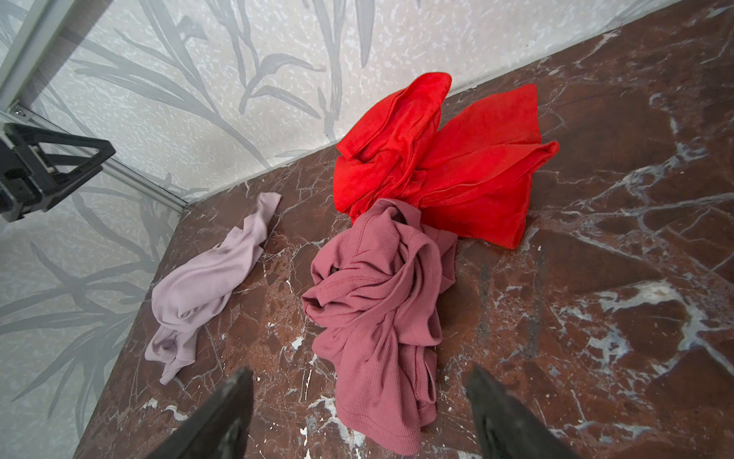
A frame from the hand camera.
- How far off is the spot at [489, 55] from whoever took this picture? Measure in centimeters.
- 41.6 cm.
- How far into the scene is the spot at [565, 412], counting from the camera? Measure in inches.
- 8.3 in.
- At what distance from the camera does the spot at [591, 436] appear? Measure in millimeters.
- 199 mm.
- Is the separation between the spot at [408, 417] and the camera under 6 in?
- No.
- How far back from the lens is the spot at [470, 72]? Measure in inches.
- 17.3 in.
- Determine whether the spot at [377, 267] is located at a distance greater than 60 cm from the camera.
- No.
